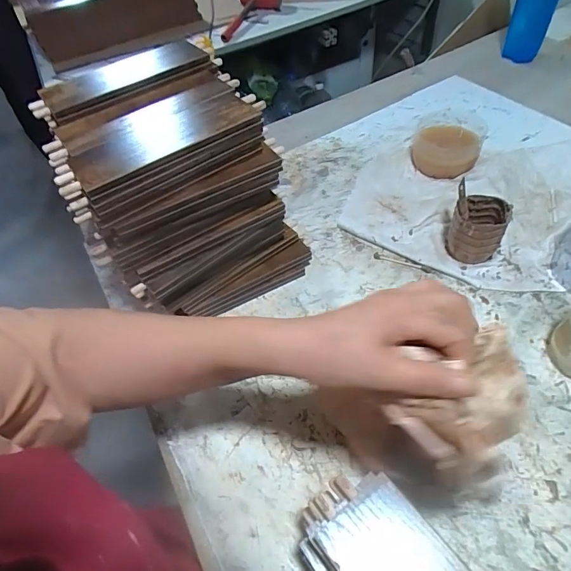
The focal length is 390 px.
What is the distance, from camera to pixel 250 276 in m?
0.523

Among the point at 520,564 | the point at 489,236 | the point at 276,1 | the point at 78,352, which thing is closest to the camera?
the point at 78,352

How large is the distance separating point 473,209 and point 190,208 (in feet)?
1.232

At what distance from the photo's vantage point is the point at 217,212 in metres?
0.440

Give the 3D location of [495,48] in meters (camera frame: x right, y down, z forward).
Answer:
(0.467, -0.527, 0.877)

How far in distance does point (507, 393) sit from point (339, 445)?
0.195m

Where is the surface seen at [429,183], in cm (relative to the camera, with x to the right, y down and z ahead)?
(23.5, -16.6, 64.2)

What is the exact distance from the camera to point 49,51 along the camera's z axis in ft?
4.193

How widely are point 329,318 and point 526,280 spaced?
387 millimetres

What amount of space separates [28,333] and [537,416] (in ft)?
1.568

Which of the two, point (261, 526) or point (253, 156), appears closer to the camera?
point (261, 526)

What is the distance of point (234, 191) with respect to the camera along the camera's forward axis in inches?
16.99

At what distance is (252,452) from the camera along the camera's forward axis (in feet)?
1.368

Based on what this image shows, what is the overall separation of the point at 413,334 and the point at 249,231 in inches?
11.23

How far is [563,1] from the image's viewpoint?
3.455 feet

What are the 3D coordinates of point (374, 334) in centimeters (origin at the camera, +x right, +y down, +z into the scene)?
(5.4, 2.9, 24.0)

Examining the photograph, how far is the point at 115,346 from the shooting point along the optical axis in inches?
11.44

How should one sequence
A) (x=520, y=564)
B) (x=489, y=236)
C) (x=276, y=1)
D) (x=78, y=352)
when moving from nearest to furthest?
(x=78, y=352)
(x=520, y=564)
(x=489, y=236)
(x=276, y=1)

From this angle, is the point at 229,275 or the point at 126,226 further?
the point at 229,275

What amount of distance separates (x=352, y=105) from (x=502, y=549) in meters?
0.802

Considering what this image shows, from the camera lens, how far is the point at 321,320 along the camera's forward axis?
259 millimetres

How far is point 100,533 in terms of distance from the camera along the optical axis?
0.194 metres

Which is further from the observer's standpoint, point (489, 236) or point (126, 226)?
point (489, 236)
